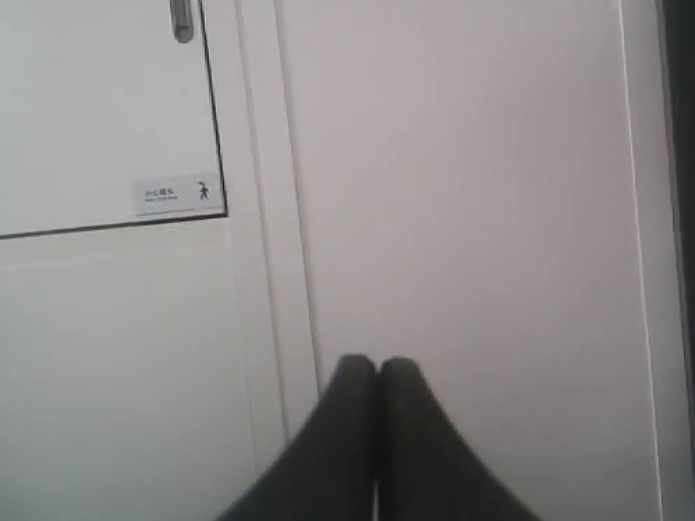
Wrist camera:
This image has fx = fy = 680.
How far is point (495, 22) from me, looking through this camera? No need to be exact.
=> I'd say 101 cm.
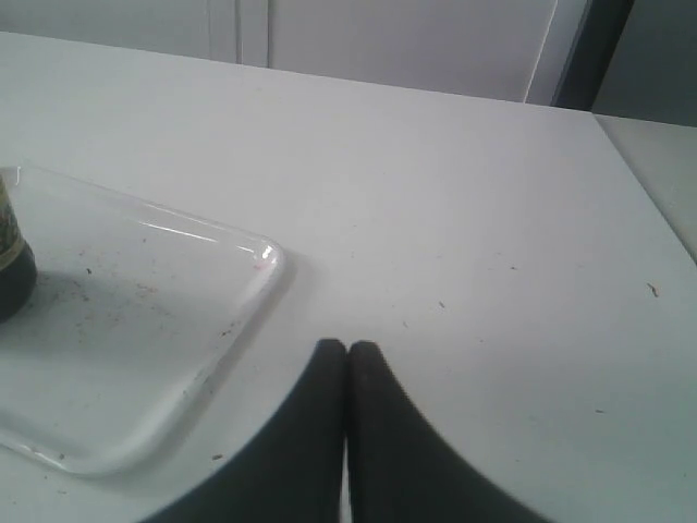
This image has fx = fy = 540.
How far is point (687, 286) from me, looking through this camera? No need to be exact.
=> I'd say 42 cm.
